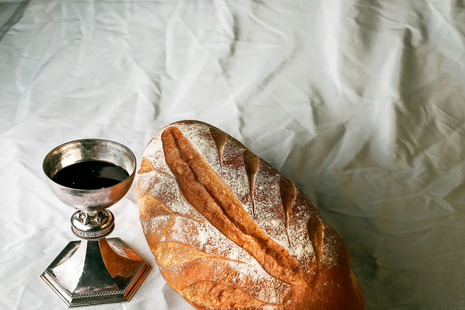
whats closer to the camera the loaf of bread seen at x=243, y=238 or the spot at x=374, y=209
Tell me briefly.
It looks like the loaf of bread seen at x=243, y=238 is nearer.

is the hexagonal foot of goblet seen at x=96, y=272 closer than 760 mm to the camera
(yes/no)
Yes

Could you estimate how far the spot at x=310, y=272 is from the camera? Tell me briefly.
Around 483 mm.

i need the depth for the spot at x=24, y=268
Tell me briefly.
Around 584 mm.

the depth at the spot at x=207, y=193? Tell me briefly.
I'd estimate 556 mm.

